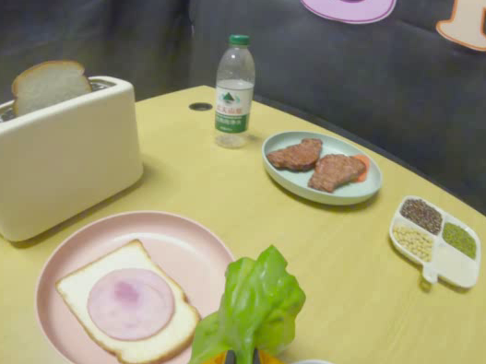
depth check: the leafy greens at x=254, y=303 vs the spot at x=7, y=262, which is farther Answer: the spot at x=7, y=262
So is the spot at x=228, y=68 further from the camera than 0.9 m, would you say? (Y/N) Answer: N
